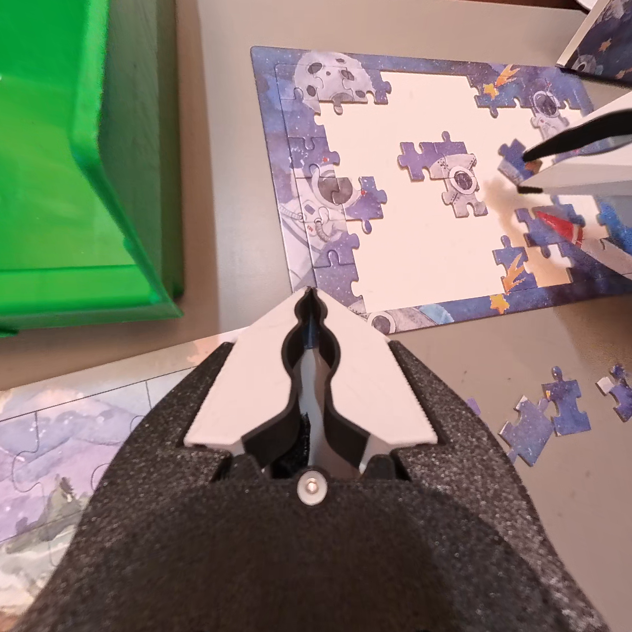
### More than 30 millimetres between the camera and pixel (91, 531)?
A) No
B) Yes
B

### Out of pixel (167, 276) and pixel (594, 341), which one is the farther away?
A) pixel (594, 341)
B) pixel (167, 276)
A

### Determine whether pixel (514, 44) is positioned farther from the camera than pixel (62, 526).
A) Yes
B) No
A

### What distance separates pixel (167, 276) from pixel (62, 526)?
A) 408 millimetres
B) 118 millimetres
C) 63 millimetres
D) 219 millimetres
B

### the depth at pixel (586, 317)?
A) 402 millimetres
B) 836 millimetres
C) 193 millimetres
C

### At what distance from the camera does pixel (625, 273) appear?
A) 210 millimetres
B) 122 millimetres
A

